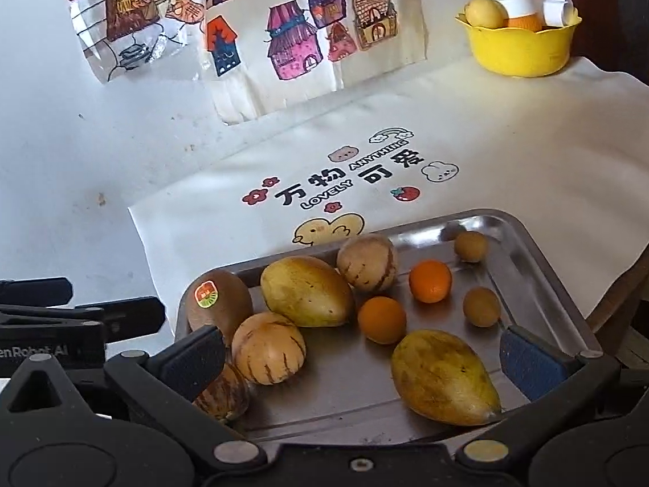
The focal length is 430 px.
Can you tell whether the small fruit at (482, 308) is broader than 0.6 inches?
Yes
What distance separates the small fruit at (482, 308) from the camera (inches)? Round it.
Around 12 inches
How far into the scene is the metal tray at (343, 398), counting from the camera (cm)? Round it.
Around 28 centimeters
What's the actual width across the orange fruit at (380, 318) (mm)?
Around 34 millimeters
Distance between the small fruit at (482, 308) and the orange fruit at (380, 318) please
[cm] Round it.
Around 7 centimeters
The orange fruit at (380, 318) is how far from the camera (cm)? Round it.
Around 29 centimeters
